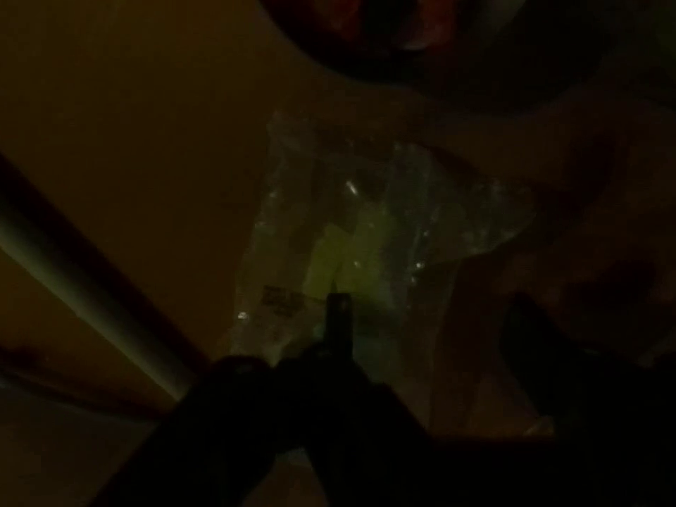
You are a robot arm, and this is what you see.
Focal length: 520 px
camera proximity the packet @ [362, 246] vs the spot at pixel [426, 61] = the spot at pixel [426, 61]
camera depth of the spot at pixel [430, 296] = 19 cm
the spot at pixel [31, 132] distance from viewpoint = 16 cm
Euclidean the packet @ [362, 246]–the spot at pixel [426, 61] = 6 cm
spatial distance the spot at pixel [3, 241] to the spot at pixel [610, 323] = 23 cm
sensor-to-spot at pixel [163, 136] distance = 16 cm
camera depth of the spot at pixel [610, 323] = 21 cm
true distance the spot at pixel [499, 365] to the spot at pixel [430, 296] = 6 cm
